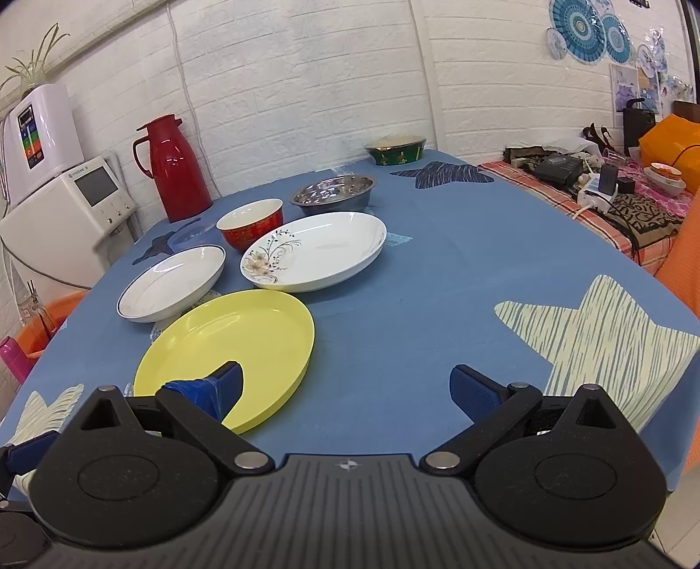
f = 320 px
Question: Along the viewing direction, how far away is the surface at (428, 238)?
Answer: 400 mm.

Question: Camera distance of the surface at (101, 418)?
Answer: 64 mm.

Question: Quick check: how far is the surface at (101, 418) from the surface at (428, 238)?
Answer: 386 mm.

